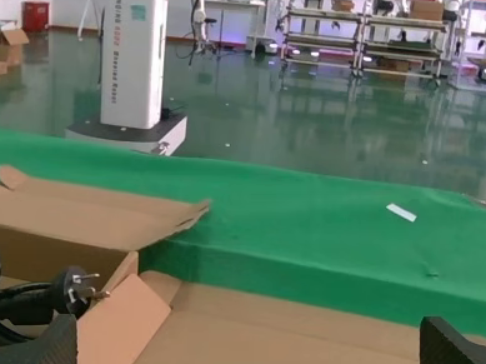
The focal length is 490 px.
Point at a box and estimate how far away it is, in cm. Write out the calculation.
Position in the image: (424, 9)
Opposite edges: (411, 8), (443, 12)
Apparent span = √((443 − 411)² + (12 − 8)²) = 32 px
Physical span ≈ 36.4 cm
Depth = focal length × physical span ÷ apparent span = 490 × 36.4 ÷ 32 = 557.4 cm
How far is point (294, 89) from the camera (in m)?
5.024
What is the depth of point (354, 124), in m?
4.043
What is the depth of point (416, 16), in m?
5.820
